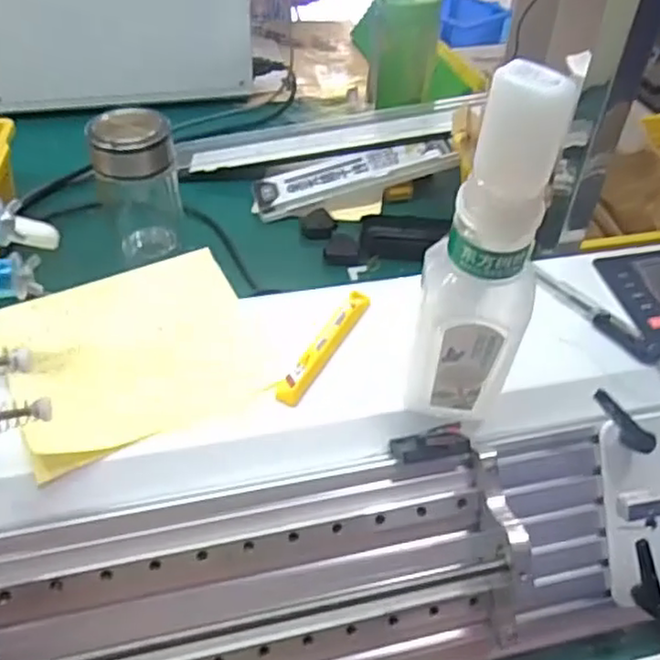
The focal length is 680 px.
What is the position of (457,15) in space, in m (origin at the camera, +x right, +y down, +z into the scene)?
(0.213, -0.527, 1.121)

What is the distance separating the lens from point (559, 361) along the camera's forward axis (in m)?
0.46

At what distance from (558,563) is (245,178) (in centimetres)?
56.5

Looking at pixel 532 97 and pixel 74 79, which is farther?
pixel 74 79

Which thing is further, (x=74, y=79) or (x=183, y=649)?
(x=74, y=79)

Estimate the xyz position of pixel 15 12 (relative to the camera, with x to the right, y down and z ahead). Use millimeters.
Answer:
(-386, -390, 837)

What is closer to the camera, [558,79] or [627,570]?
[558,79]

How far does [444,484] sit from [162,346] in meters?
0.20

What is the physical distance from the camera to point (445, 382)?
0.38 meters

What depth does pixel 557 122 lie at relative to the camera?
0.28m

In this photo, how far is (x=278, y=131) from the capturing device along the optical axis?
86.9 cm

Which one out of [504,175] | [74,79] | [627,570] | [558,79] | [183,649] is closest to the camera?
[558,79]

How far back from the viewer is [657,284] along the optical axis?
490mm

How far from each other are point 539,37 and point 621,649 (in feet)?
2.17

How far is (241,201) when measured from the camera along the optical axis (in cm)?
79.1

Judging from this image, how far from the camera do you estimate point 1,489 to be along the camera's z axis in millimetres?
371

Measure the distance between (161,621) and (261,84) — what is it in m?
0.77

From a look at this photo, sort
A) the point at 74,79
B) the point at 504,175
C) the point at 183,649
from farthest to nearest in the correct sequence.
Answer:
the point at 74,79 > the point at 183,649 > the point at 504,175

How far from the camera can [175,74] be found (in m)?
0.93

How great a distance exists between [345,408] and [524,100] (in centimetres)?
21.6

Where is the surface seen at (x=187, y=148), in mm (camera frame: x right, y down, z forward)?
(-177, -226, 847)

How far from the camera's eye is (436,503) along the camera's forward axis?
39.5 centimetres

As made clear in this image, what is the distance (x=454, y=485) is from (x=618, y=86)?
0.28 meters
